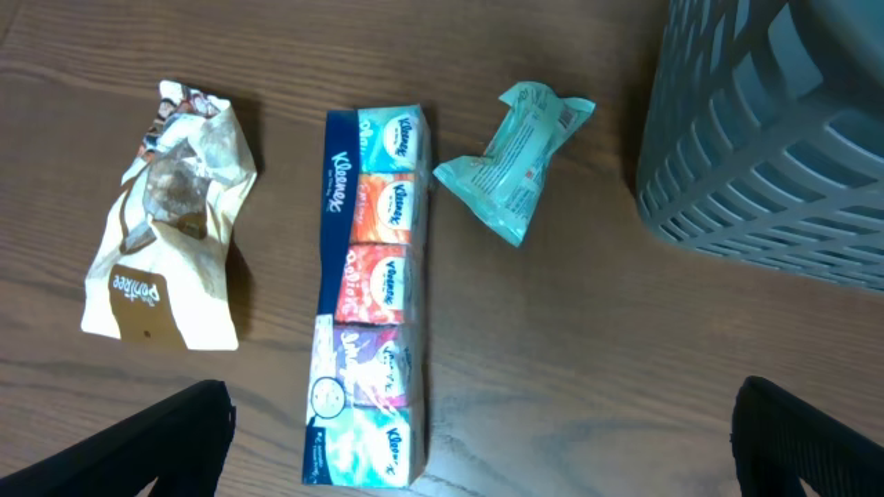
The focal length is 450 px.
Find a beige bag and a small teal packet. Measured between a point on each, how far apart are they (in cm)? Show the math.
Beige bag: pixel (155, 278), depth ≈ 33.5 cm
Small teal packet: pixel (495, 180), depth ≈ 33.5 cm
Offset across the image ≈ 26.6 cm
Depth offset = 33.5 - 33.5 = 0.0 cm
Straight-line distance = sqrt(offset across the image^2 + depth offset^2) = sqrt(26.6^2 + 0.0^2) = 26.6 cm
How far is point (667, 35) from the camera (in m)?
0.308
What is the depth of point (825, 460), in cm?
6.8
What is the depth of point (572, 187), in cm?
36.7
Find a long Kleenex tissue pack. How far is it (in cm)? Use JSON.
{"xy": [363, 439], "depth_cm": 29.1}
